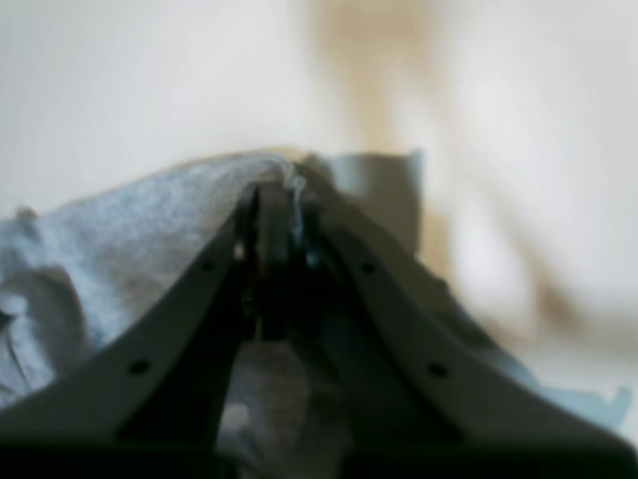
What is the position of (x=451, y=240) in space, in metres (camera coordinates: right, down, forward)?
(0.037, 0.000, 0.108)

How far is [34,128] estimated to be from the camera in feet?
0.43

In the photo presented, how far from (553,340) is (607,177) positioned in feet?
0.15

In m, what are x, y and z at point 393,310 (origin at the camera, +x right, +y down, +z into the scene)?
(0.014, 0.014, 0.072)

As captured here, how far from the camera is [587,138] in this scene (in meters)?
0.09

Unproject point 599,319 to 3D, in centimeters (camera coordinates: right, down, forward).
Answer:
(7.6, 2.2, 10.6)

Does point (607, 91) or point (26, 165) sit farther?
point (26, 165)

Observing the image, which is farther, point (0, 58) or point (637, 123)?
point (0, 58)

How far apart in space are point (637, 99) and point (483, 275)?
5.4cm

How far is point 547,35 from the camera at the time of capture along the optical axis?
0.09 m

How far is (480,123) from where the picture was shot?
0.10 m

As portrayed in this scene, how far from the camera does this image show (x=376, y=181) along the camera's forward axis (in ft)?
0.35

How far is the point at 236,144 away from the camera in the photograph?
0.376 feet

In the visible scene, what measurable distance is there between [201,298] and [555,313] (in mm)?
97

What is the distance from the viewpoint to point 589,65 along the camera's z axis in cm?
8.9

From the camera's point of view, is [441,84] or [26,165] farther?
[26,165]

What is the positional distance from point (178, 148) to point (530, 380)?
133mm

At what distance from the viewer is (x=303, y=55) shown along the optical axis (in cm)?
10.3

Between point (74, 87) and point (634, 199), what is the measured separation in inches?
6.77

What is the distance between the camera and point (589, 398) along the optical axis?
113 millimetres
